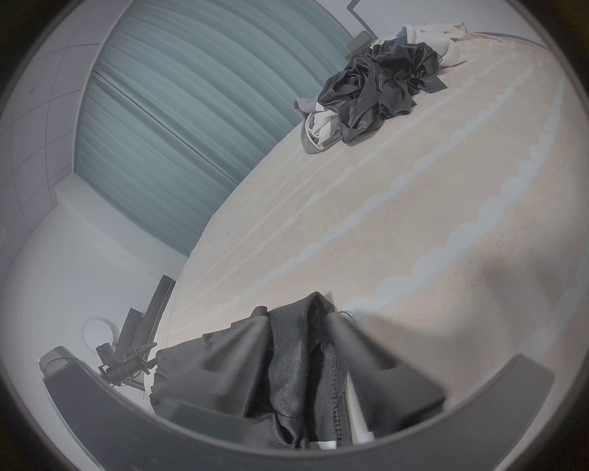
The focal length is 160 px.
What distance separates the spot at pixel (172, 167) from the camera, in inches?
53.9 inches
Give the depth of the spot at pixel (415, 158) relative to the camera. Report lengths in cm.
12.4 centimetres
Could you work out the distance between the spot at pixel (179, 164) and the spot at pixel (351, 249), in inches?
75.6 inches
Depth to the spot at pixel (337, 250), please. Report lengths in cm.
14.1 centimetres
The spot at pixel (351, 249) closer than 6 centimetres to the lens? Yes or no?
no
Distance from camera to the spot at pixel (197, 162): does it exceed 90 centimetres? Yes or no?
yes
